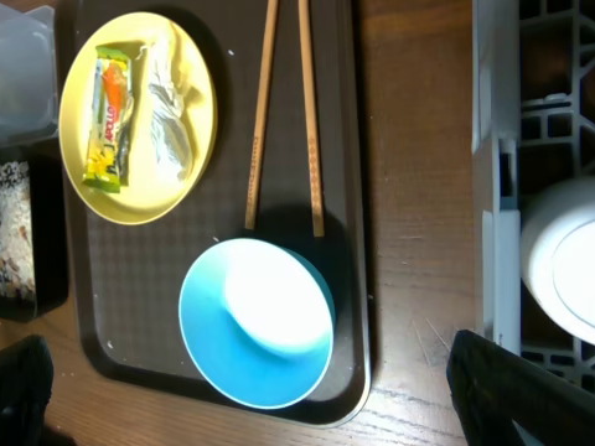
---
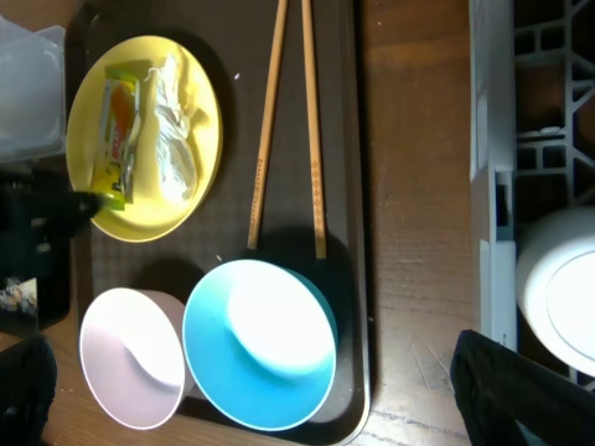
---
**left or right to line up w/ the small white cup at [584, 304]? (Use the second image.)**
right

